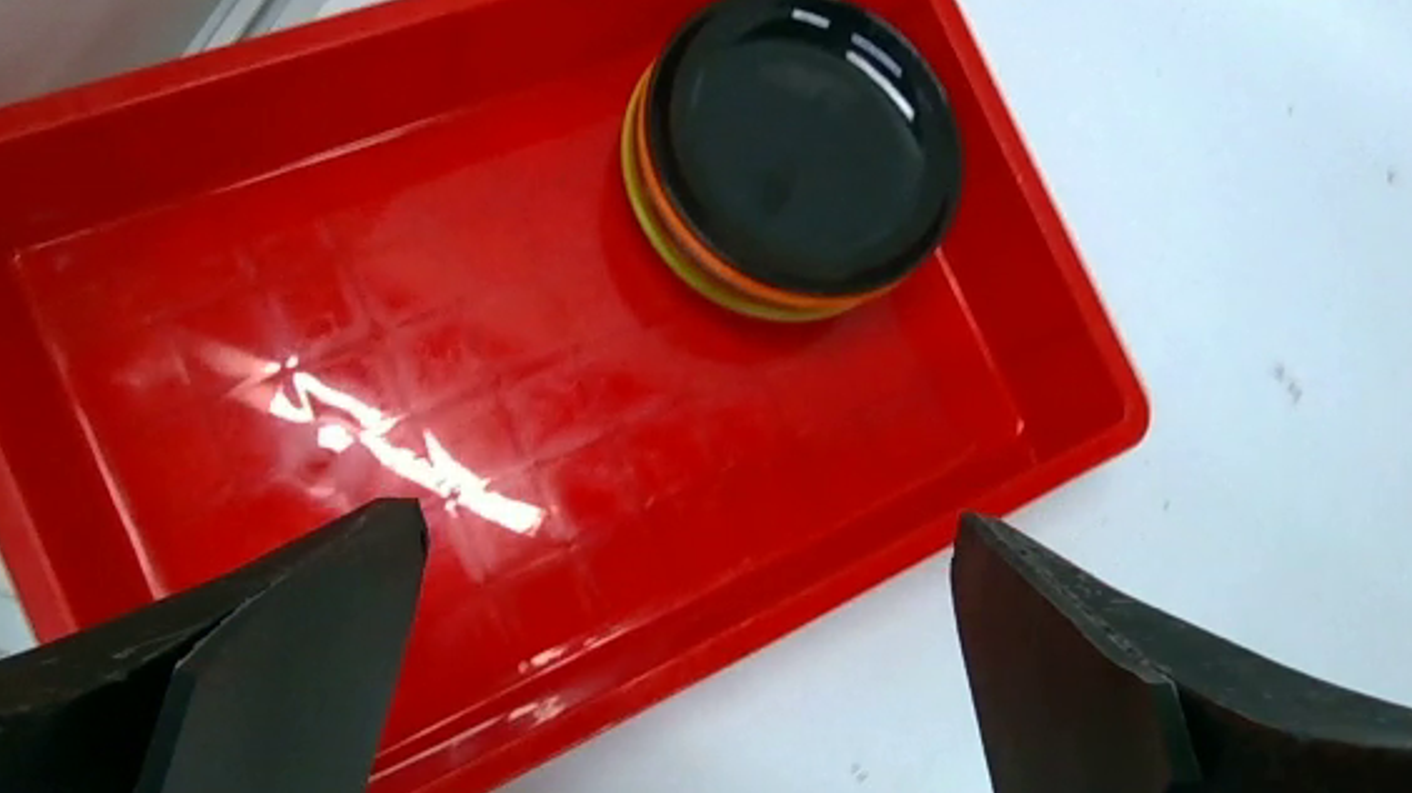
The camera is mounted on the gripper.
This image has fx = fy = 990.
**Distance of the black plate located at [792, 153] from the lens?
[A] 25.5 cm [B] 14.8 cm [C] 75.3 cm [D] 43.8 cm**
[D]

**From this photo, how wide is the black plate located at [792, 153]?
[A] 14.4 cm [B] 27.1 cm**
[A]

